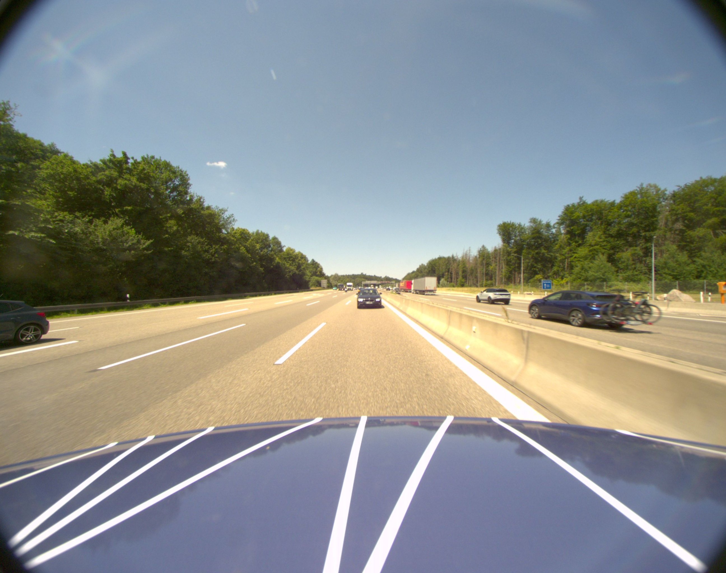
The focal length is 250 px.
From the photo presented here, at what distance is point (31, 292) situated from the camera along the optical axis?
61.7ft

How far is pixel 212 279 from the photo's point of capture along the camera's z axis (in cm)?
4096

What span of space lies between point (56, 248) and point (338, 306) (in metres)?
21.0

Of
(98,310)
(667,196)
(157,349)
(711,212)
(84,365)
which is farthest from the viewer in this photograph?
(667,196)

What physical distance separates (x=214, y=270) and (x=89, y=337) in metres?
33.7

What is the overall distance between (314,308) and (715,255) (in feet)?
217

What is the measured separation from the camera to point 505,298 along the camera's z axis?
2362cm

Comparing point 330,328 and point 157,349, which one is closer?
point 157,349

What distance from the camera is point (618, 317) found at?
30.5ft

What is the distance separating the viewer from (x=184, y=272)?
34537 millimetres

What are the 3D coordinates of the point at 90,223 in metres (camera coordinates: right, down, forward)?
(-27.43, -6.56, 25.57)

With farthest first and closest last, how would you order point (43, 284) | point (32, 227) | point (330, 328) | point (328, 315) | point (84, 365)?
point (43, 284) → point (32, 227) → point (328, 315) → point (330, 328) → point (84, 365)

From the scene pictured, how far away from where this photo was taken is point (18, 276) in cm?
1844

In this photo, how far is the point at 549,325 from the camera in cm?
1233

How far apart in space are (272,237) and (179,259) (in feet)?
120

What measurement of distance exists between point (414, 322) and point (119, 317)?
1872 cm

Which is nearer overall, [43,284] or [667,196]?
[43,284]

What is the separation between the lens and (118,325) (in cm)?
1284

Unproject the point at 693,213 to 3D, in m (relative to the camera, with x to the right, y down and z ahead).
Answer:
(59.37, -13.63, 45.91)

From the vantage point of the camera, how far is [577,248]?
2761 inches

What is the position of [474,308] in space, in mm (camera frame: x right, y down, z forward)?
(9291, 1644, 21585)

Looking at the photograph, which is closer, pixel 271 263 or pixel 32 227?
pixel 32 227

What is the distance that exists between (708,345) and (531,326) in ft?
16.4
